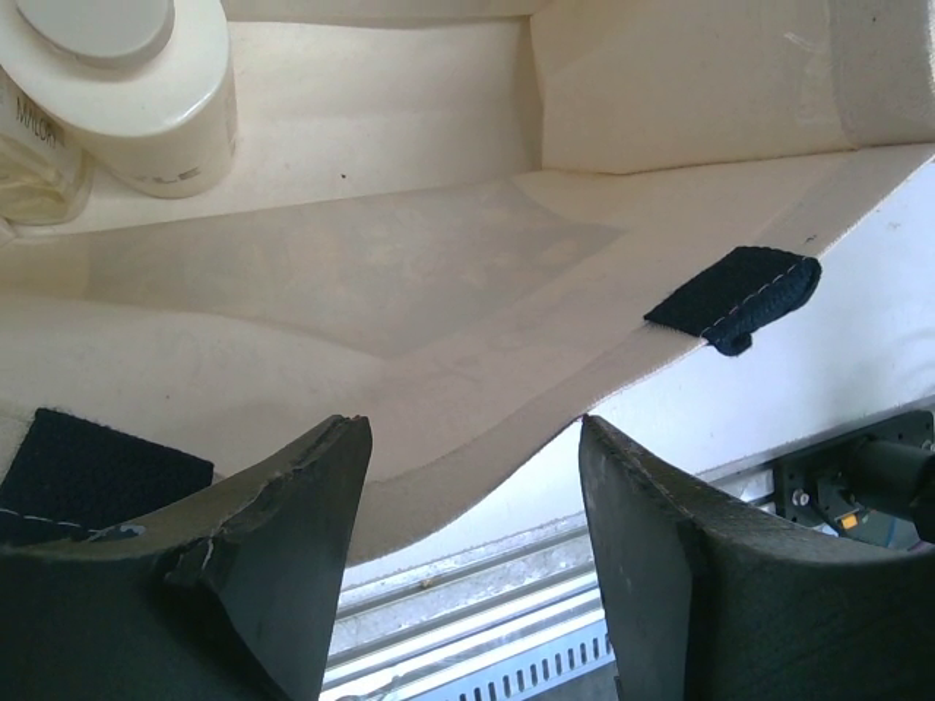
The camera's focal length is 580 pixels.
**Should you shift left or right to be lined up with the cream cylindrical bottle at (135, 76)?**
left

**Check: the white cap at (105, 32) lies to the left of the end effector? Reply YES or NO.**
YES

